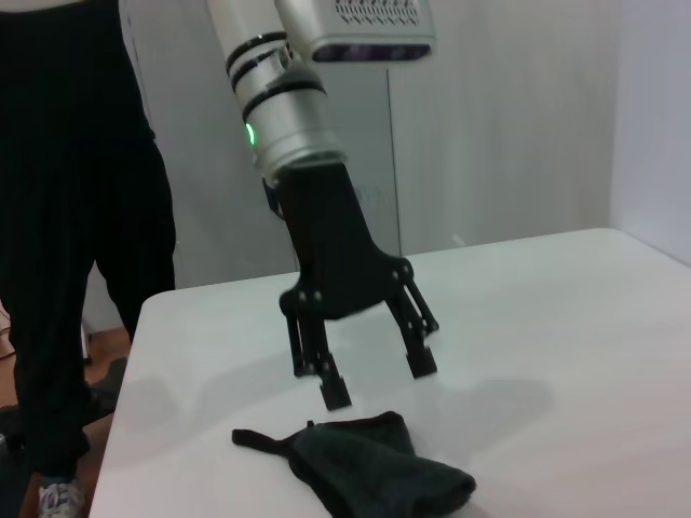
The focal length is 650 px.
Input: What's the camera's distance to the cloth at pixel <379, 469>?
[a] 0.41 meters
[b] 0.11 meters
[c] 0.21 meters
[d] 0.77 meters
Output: a
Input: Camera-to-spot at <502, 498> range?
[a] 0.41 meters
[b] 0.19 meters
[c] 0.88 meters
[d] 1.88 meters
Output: a
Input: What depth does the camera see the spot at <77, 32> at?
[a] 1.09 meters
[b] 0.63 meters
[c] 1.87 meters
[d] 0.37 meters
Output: a
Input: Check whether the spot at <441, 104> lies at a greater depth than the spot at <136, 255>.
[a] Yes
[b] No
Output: a
